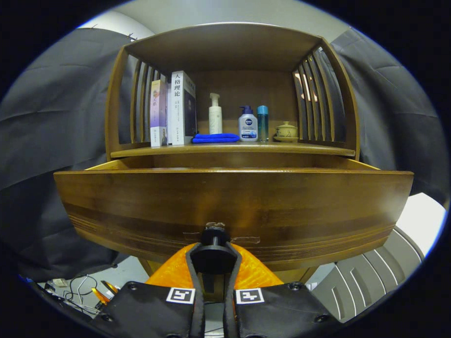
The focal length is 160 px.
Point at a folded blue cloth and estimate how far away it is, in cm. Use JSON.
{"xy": [215, 138], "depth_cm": 44.7}
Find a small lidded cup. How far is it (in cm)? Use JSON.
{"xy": [286, 131], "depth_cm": 47.2}
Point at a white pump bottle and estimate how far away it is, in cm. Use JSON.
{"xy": [215, 115], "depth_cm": 47.7}
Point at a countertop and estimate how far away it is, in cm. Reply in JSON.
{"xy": [238, 148], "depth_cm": 27.2}
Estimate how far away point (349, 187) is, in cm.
12.8
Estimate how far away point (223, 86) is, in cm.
53.0
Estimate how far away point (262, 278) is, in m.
0.08
